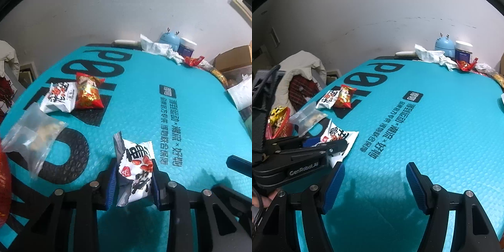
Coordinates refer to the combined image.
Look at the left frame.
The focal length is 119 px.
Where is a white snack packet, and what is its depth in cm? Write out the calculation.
Pixel: (138, 170)
Edges: (117, 169), (153, 168)
Span in pixels = sqrt((153 - 117)^2 + (169 - 168)^2) = 36 px
Physical span ≈ 3.2 cm
Depth = focal length * physical span / span in pixels = 119 * 3.2 / 36 = 10.6 cm
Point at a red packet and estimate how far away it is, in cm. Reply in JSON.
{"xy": [88, 95], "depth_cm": 16.3}
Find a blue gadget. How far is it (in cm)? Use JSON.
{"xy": [170, 38], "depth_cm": 33.4}
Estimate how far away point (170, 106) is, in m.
0.21
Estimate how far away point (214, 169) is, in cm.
15.1
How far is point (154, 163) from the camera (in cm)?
10.8
